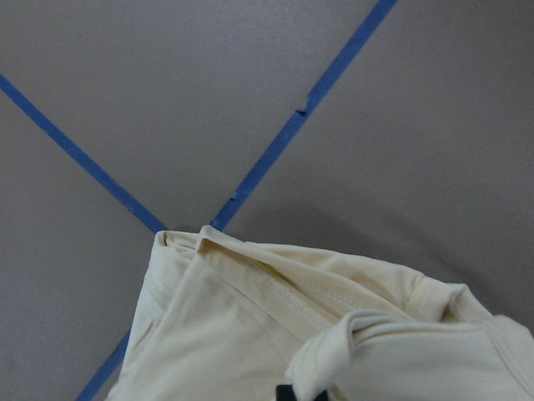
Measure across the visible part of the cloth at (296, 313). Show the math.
Real size ≈ 22.7 cm
Opposite edges: (135, 313), (489, 313)
Apparent size = 489 − 135 = 354 px
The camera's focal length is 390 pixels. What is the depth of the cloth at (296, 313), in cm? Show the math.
Depth = focal length × real size ÷ apparent size = 390 × 22.7 ÷ 354 = 25.0 cm
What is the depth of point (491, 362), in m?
0.173
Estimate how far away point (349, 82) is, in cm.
24.7
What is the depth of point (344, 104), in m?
0.247
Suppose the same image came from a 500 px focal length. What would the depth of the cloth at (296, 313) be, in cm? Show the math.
Depth = focal length × real size ÷ apparent size = 500 × 22.7 ÷ 354 = 32.1 cm
